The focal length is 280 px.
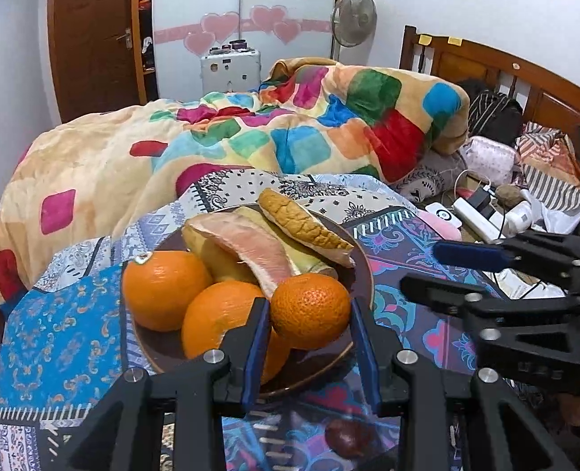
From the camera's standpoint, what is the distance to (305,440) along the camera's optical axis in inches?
5.13

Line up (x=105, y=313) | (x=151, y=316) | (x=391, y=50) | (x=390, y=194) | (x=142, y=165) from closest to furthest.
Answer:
(x=151, y=316), (x=105, y=313), (x=142, y=165), (x=390, y=194), (x=391, y=50)

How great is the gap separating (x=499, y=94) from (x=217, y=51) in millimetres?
1543

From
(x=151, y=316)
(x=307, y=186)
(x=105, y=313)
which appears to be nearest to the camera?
(x=151, y=316)

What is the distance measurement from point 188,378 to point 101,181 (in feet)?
1.608

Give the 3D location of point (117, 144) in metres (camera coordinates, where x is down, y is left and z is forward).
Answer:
(-0.207, 0.403, 0.519)

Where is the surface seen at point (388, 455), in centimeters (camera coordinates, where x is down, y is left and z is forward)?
(13.1, -5.5, 11.6)

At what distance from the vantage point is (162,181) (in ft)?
1.284

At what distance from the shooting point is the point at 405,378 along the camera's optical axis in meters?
0.069

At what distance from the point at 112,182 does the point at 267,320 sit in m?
0.454

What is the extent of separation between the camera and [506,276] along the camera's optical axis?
45.0cm

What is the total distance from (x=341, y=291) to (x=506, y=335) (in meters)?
0.075

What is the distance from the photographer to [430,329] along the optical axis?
0.183 m

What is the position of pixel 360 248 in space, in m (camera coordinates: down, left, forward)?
(0.011, -0.059, 0.224)

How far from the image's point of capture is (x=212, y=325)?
130 millimetres

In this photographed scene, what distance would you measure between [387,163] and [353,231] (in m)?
0.336

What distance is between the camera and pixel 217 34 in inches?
57.83

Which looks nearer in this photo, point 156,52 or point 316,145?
point 316,145

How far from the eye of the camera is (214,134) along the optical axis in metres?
0.584

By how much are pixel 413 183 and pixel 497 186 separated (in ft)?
1.274

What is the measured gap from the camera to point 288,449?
4.97 inches

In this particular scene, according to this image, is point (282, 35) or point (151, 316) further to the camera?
point (282, 35)
